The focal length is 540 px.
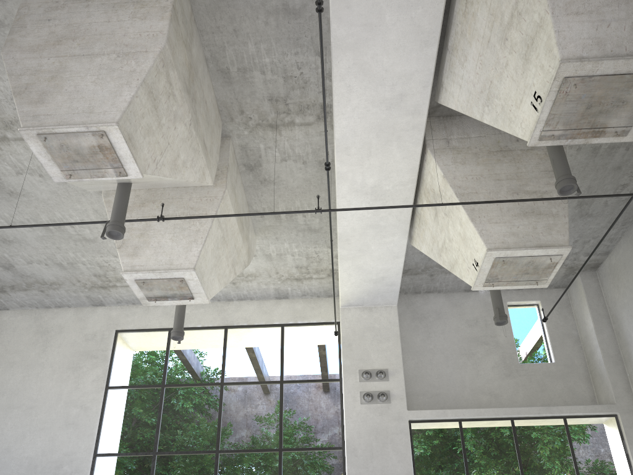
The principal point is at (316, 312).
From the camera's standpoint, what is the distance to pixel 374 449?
11766 mm

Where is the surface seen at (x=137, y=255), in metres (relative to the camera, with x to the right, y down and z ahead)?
(-2.77, -0.90, 8.40)

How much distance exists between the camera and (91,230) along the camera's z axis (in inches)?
464

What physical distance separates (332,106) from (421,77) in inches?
71.6

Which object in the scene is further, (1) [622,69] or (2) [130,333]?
(2) [130,333]

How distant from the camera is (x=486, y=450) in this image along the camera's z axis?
29.9 meters

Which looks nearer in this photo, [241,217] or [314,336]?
[241,217]

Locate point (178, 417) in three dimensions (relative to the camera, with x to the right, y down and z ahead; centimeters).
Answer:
(-726, 550, 2855)

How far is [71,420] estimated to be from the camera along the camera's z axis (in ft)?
43.6

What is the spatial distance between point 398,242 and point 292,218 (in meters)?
2.31

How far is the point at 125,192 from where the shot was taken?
7.17 m

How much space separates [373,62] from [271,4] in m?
1.60

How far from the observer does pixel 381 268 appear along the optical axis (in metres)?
11.9

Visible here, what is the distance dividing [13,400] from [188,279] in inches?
320

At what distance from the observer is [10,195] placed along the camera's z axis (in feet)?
35.3

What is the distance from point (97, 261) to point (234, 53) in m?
6.75

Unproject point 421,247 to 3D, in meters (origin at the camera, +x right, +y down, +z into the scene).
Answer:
(2.06, -1.29, 10.60)

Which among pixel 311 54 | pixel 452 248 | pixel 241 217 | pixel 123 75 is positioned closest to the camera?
pixel 123 75

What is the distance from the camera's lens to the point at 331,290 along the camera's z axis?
1420 centimetres

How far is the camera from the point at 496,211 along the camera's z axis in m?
8.16

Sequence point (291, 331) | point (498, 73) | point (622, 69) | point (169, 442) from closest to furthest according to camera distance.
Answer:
point (622, 69) → point (498, 73) → point (169, 442) → point (291, 331)

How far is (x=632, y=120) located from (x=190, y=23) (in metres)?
5.60
